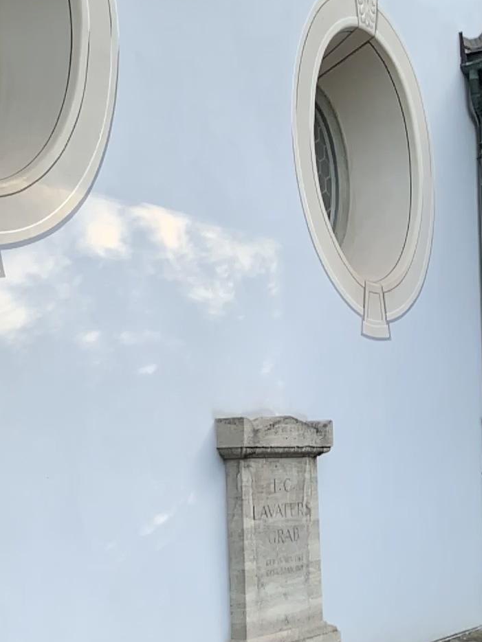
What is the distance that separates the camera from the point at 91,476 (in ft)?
16.0

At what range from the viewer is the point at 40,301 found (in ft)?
15.9

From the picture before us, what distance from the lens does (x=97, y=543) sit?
4853 mm

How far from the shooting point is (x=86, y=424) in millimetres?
4915
